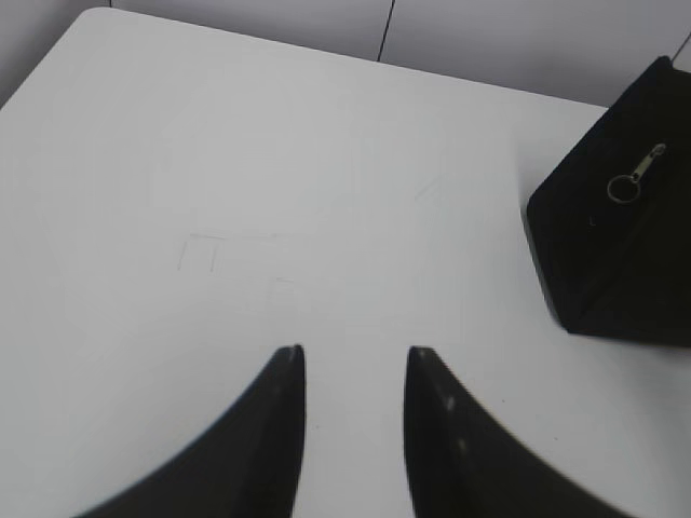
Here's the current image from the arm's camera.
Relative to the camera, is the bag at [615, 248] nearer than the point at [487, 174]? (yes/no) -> yes
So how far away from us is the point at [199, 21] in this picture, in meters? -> The point at [199, 21] sits about 0.662 m away.
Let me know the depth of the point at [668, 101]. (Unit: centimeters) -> Looks like 33.2 cm.
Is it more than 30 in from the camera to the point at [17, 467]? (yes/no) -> no
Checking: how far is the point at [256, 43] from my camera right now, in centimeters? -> Approximately 60.3 cm.
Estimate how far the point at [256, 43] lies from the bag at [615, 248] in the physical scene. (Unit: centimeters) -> Straight line: 44.2 cm.
